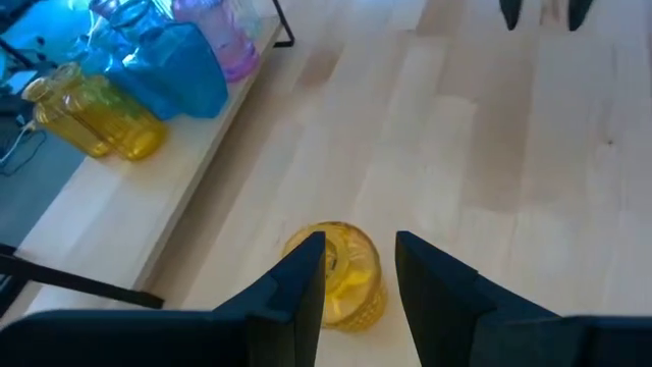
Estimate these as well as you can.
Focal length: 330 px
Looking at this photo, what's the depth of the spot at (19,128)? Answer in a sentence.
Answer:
From the lens, the spot at (19,128) is about 224.8 centimetres away.
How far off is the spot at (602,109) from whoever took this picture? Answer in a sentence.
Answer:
From the lens, the spot at (602,109) is about 30.3 centimetres away.
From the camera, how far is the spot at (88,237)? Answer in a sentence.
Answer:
The camera is separated from the spot at (88,237) by 35.5 centimetres.
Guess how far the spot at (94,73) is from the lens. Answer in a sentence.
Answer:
Seen from the camera, the spot at (94,73) lies at a depth of 33.7 centimetres.
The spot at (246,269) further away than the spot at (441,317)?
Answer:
yes
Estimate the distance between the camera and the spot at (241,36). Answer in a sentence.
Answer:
Along the camera's viewing axis, the spot at (241,36) is 39.5 centimetres out.
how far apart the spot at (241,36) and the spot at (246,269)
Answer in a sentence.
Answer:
The distance of the spot at (241,36) from the spot at (246,269) is about 27.3 centimetres.
